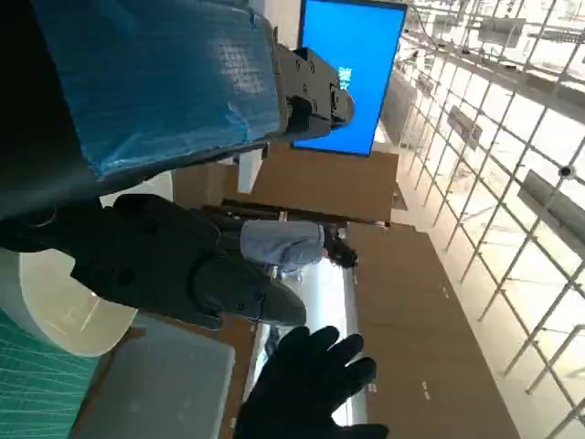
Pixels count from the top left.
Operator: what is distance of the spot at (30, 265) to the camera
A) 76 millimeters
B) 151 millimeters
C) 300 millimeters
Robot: C)
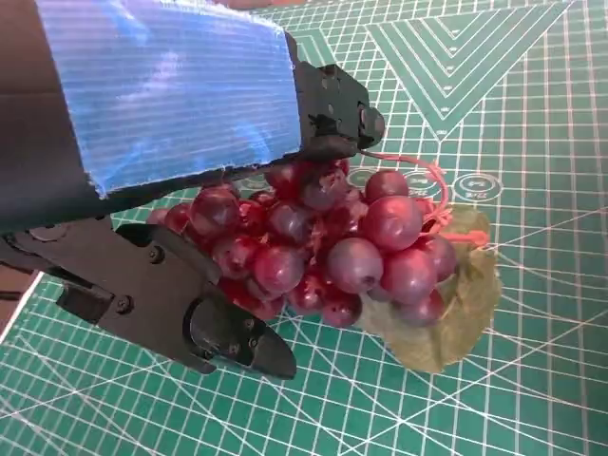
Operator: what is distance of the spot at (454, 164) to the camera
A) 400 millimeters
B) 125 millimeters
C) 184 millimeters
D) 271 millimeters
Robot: C)
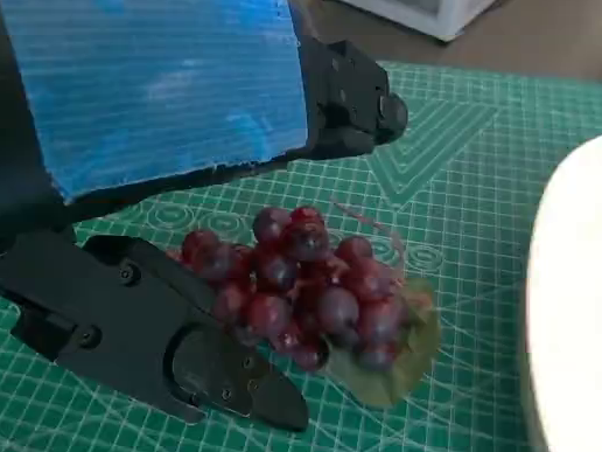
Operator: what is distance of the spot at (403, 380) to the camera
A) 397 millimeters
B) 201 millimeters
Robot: B)
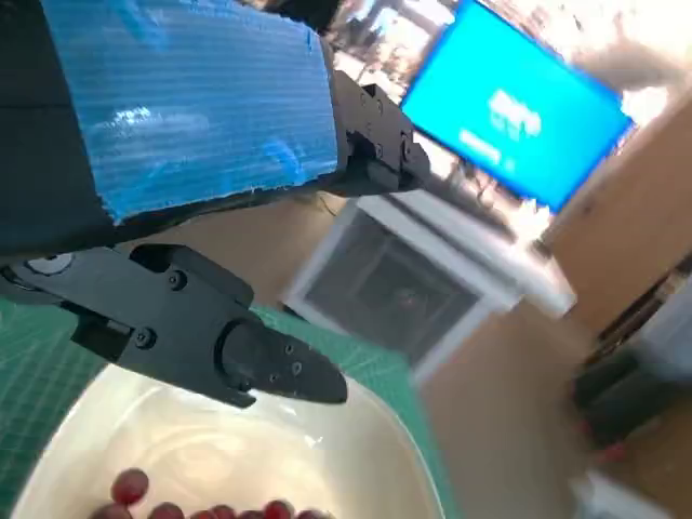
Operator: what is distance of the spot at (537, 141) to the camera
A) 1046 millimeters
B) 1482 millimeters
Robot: A)
